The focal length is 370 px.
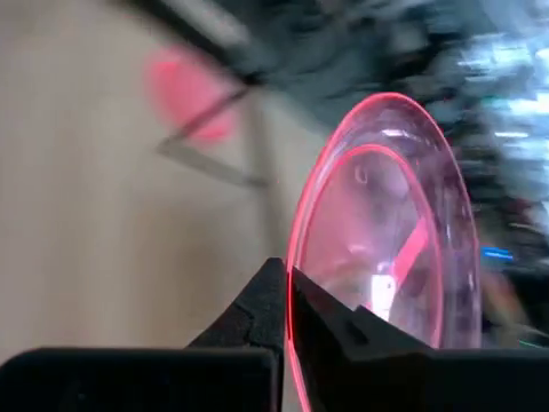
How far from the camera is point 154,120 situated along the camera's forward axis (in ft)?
1.572

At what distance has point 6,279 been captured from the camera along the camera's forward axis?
26.3 cm

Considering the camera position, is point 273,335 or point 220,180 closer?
point 273,335

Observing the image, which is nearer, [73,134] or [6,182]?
[6,182]

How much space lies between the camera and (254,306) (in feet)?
0.243

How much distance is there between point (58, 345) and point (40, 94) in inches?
9.56

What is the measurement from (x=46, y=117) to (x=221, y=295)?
0.273 m

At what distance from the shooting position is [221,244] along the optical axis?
1.596 feet

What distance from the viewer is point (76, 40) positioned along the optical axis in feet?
1.375

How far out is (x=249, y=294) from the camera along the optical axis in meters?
0.080

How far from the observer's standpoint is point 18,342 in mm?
256

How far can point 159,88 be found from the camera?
0.513m

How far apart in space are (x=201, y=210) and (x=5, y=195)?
0.233 metres

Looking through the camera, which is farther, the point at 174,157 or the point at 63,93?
the point at 174,157

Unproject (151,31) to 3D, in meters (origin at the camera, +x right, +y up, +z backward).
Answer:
(-0.190, 0.268, -0.554)

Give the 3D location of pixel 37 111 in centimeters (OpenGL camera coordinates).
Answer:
(-23.1, 9.2, -34.1)

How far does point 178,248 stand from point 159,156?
0.123 m
